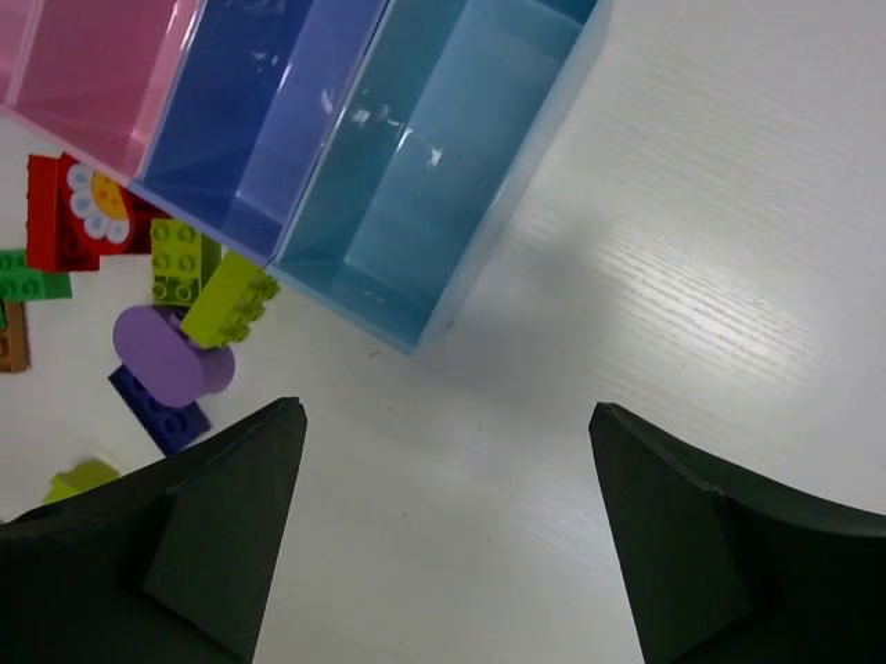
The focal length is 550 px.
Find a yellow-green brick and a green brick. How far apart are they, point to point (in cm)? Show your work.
Yellow-green brick: pixel (231, 300), depth: about 28.6 cm
Green brick: pixel (22, 284), depth: about 32.1 cm
Offset in the image plane: about 14.1 cm
Depth offset = 32.1 - 28.6 = 3.5 cm
Total distance = sqrt(offset in the image plane^2 + depth offset^2) = sqrt(14.1^2 + 3.5^2) = 14.5 cm
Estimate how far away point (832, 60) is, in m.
0.242
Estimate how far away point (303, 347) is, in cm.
31.4
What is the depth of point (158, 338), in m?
0.298
